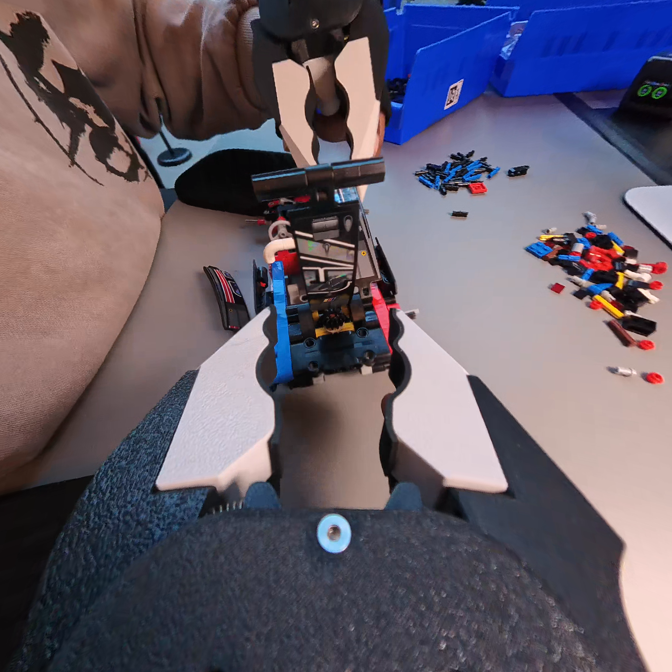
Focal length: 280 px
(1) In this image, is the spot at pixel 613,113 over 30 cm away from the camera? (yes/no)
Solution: Yes
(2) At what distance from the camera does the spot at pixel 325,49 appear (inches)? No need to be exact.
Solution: 8 in
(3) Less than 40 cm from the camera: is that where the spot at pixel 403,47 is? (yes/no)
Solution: No
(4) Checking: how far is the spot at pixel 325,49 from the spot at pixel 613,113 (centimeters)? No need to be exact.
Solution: 51 cm
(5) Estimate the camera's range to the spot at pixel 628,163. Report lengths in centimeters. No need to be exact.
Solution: 35 cm
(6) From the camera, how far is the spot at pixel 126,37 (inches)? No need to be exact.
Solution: 11 in
